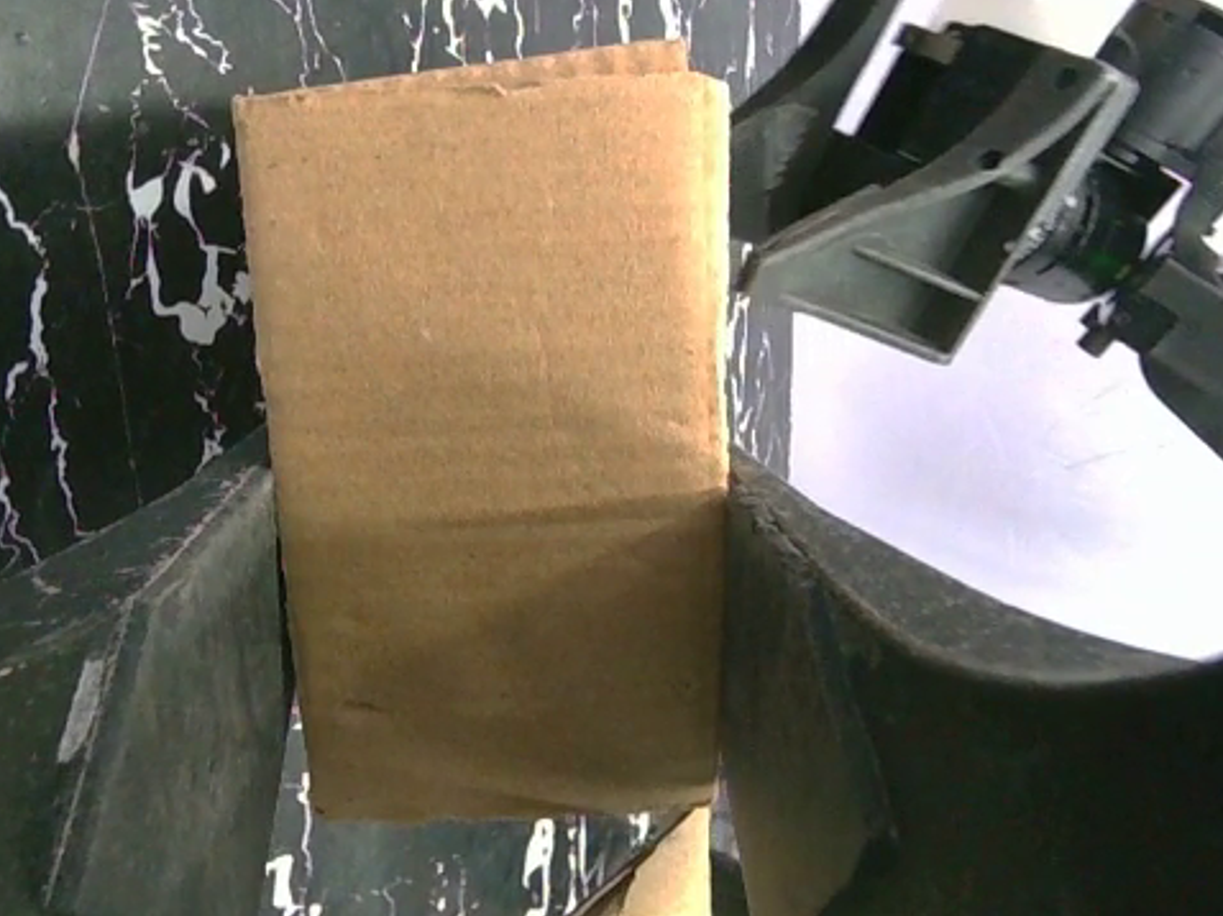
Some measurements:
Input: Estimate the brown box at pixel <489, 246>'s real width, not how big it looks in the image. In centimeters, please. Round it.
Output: Maybe 5cm.
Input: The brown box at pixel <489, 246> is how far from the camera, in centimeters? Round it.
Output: Around 11cm.
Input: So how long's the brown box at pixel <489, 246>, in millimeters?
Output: I'd guess 88mm.
